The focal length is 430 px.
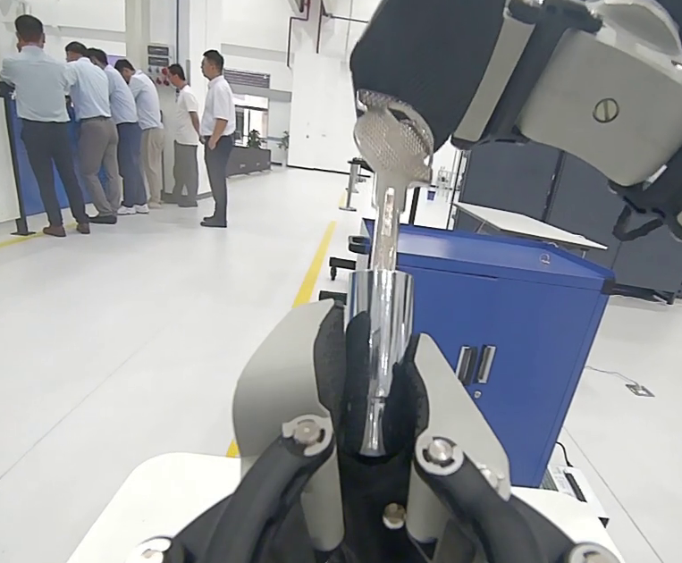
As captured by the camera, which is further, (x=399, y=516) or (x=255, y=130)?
(x=255, y=130)

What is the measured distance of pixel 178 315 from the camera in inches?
100.16

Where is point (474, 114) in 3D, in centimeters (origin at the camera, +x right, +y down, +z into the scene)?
(4.9, -6.1, 16.2)

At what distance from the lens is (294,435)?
0.085 m

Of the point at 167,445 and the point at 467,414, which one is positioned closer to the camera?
the point at 467,414

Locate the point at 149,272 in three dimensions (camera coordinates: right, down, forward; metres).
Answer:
(-1.387, -0.062, 3.238)

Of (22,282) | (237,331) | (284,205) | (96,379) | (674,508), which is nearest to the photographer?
(674,508)

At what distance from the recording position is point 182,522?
44.7cm

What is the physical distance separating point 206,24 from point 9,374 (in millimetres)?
4439

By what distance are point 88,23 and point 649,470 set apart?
7413 mm

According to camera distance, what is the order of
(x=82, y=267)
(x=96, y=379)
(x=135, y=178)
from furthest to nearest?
(x=135, y=178) → (x=82, y=267) → (x=96, y=379)

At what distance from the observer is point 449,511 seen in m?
0.075

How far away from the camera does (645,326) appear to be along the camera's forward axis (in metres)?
3.352

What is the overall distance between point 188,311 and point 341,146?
5.315 meters

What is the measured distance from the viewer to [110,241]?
12.840ft

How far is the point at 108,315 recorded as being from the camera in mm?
2442

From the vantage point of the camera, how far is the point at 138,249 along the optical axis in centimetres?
374.7

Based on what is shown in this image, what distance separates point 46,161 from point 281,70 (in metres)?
4.286

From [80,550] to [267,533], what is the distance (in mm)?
468

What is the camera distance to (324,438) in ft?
0.283

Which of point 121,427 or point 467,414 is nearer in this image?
point 467,414

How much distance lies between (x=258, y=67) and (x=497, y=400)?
23.428 feet

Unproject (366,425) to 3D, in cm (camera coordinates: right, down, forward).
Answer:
(0.6, 3.6, 10.4)
